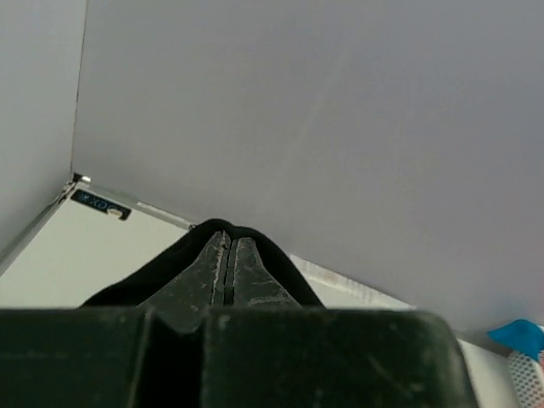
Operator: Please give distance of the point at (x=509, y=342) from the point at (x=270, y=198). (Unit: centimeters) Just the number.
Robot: 55.1
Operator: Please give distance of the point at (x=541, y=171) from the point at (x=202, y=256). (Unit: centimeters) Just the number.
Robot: 71.7
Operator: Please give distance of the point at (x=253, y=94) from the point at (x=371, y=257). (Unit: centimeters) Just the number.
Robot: 41.2
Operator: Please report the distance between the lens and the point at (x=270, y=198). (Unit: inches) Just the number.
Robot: 30.7
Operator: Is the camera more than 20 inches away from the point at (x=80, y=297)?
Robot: yes
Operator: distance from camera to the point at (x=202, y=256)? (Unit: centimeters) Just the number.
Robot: 11.5
